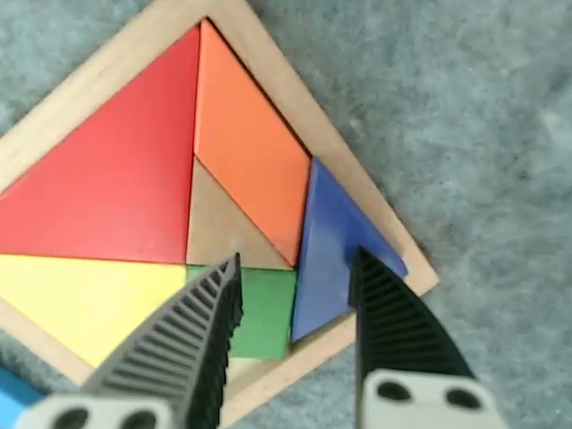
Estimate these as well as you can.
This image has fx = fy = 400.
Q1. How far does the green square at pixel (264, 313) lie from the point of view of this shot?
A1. 135 mm

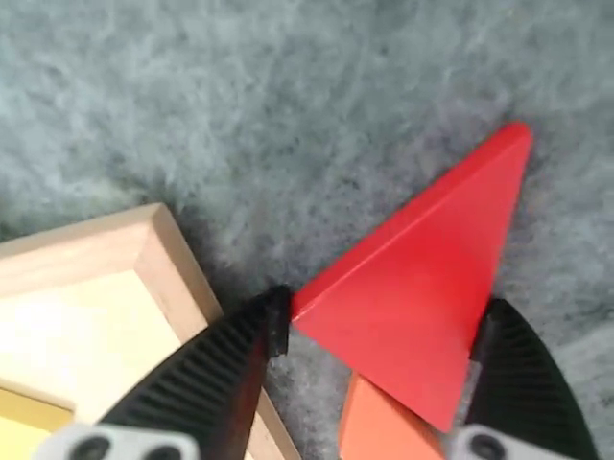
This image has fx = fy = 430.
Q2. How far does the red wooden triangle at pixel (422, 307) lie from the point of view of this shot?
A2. 106 mm

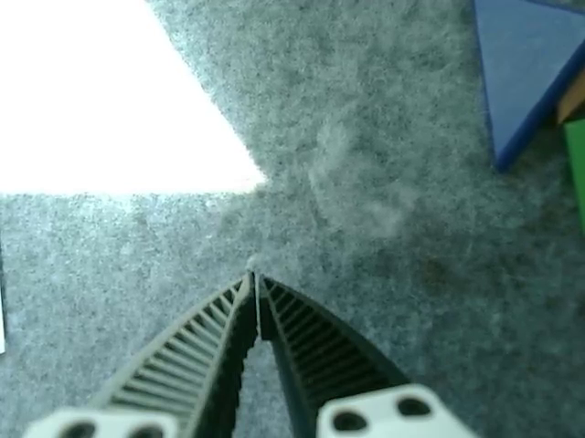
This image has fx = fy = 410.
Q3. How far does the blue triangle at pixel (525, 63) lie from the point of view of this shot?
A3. 120 mm

